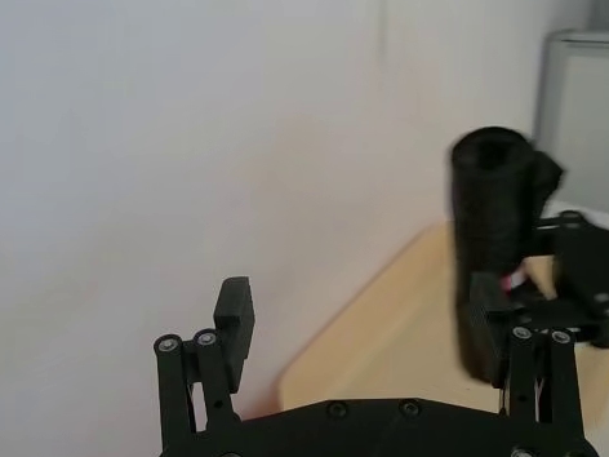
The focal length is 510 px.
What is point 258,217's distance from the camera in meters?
0.40

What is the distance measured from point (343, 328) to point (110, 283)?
276mm

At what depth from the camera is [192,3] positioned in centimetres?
30.3

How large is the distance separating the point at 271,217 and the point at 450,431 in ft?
1.01

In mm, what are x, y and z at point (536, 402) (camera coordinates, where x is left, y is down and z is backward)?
(-64, 48, -135)

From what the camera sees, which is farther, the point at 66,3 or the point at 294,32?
the point at 294,32

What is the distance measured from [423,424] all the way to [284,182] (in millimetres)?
307

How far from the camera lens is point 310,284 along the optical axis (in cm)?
47.8

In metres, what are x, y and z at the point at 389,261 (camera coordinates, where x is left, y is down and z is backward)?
(-0.099, 0.038, -0.584)

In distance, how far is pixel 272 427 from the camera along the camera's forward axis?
127mm

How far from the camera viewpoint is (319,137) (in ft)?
1.40

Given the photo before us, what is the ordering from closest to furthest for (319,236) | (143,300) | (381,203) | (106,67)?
(106,67), (143,300), (319,236), (381,203)

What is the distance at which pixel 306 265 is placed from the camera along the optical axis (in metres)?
0.46

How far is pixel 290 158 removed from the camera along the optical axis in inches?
16.07

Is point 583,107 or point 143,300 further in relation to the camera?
point 583,107

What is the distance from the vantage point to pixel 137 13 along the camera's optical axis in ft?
0.92

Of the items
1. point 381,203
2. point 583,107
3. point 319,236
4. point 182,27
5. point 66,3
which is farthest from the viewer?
point 583,107

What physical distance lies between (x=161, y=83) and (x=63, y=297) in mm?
134

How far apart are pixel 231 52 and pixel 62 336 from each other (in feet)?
0.66

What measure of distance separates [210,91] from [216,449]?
252 mm

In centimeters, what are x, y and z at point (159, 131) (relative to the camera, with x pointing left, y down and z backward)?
(8.6, -5.8, -31.2)

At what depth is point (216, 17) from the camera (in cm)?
31.8
